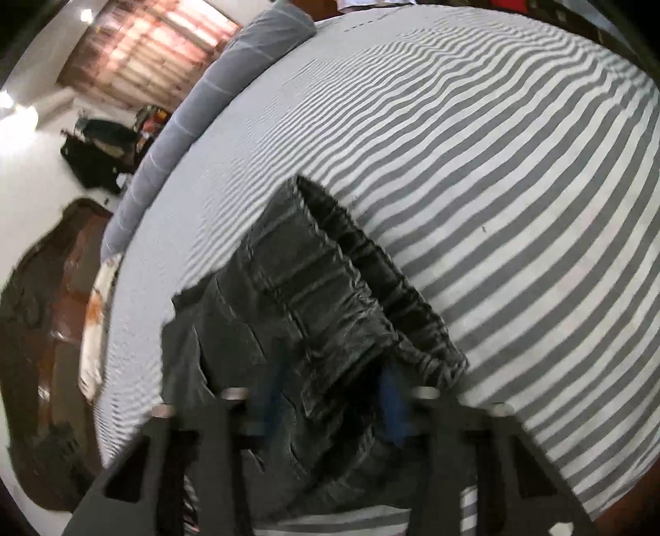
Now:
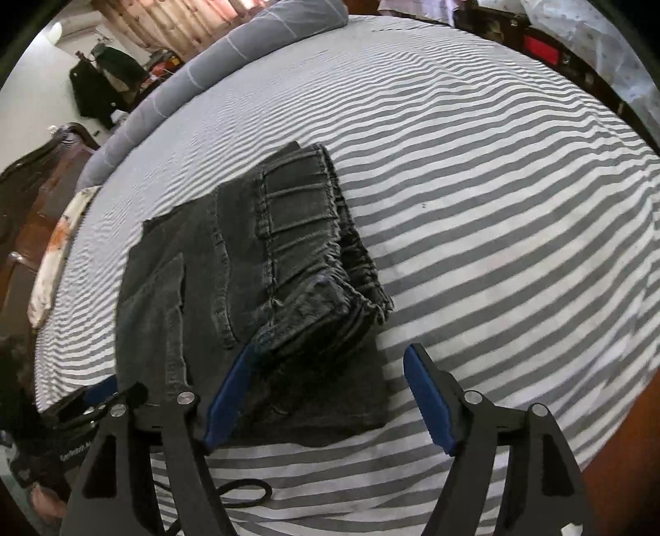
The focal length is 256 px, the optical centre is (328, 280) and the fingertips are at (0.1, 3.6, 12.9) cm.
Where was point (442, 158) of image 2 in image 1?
[483, 160]
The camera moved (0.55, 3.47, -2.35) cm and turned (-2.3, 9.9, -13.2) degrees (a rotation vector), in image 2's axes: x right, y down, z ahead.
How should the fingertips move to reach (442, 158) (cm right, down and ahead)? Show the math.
Match in image 1: (483, 160)
Lens distortion: too large to triangulate
Depth: about 17.3 cm
Right of the camera: about 9.1 cm
Down from the camera: about -9.8 cm
Offset = (right, down, depth) - fingertips = (9.1, -9.8, 17.3) - (0.1, 3.6, 12.9) = (9.0, -13.4, 4.4) cm
Between the fingers? no
